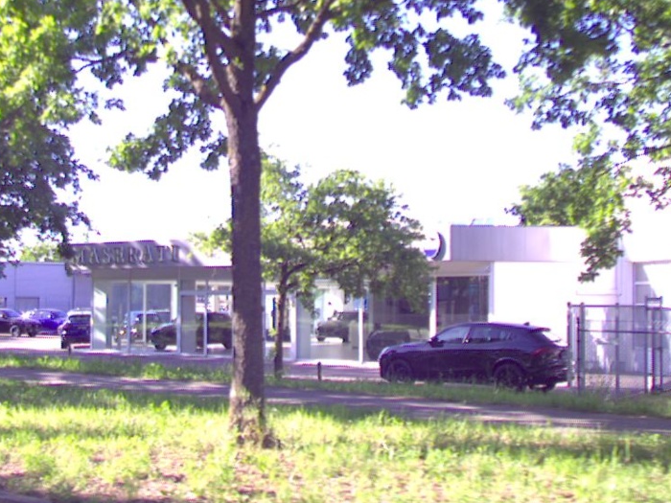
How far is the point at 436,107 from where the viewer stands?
13079 mm

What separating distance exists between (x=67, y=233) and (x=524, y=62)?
66.8 feet

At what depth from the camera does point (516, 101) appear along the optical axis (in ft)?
49.9

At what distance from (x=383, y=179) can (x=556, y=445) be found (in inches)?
463

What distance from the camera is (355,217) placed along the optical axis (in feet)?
62.9

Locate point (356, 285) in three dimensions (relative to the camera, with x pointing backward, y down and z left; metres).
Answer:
(-17.89, 0.63, -0.36)

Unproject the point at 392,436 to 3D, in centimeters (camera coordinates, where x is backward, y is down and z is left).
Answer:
(-966, 181, -56)

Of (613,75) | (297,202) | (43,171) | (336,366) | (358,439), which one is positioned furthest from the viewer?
(336,366)

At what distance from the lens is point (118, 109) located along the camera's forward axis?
397 inches

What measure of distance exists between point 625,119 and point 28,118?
31.1ft

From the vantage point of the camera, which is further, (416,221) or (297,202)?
(416,221)

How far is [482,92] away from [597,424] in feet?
14.1

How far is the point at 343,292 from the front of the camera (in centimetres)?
1884

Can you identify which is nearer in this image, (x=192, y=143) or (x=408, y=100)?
(x=192, y=143)

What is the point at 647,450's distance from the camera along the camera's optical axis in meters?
8.95

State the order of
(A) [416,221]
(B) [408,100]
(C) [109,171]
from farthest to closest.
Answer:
(A) [416,221]
(B) [408,100]
(C) [109,171]

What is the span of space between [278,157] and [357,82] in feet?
22.0

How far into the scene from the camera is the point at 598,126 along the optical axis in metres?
15.6

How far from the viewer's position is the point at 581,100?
15.2m

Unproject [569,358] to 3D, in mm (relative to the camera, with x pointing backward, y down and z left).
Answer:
(-18585, 1975, -4378)

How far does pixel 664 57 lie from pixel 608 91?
7.76 ft

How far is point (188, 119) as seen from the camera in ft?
39.2

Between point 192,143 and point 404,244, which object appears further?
point 404,244
